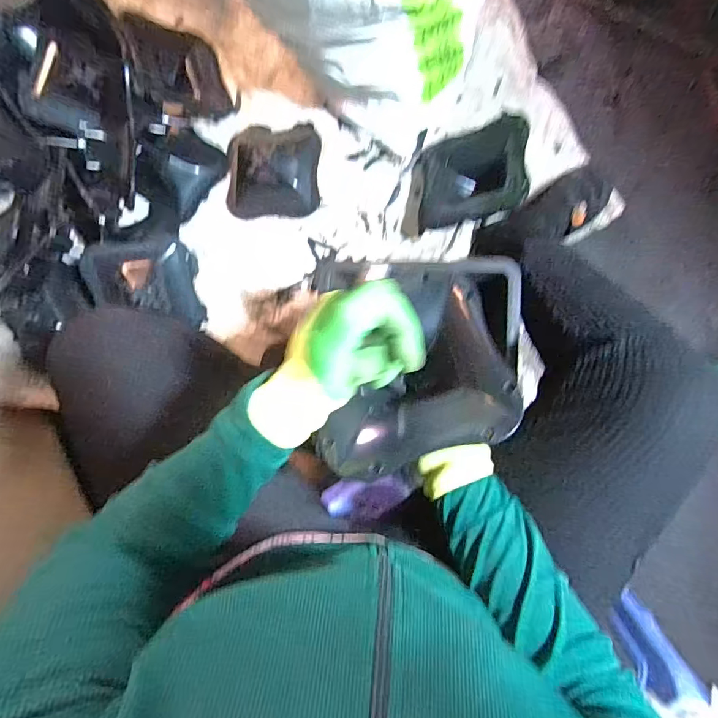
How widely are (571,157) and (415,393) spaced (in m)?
0.59

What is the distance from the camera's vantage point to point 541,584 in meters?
0.37

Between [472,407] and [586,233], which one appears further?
[586,233]

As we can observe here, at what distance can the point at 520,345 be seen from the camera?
58.1 cm

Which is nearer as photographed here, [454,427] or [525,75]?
[454,427]

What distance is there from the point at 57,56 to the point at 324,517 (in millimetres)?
948

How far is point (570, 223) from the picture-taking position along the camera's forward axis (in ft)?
2.43

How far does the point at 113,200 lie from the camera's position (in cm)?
85.1

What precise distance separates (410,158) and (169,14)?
604 mm

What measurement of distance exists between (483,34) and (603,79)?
9.11 inches

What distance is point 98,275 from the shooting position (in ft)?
2.51

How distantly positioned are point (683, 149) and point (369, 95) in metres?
0.55

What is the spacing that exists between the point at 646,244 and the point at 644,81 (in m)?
0.29

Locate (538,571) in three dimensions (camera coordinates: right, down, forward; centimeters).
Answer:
(15.3, 18.1, 37.7)

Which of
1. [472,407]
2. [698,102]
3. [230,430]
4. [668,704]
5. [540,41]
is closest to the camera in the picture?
[230,430]

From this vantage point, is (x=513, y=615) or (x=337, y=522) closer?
(x=513, y=615)

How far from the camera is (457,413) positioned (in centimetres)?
45.7

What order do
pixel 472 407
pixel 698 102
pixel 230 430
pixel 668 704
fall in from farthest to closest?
pixel 698 102
pixel 668 704
pixel 472 407
pixel 230 430

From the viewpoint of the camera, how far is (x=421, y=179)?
0.81 meters

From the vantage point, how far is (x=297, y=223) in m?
0.86

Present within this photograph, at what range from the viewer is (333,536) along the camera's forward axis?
0.44m

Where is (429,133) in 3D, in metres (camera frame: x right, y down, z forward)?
(0.132, -0.419, 0.823)

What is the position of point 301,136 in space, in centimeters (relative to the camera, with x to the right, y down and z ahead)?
(-11.3, -43.3, 86.1)
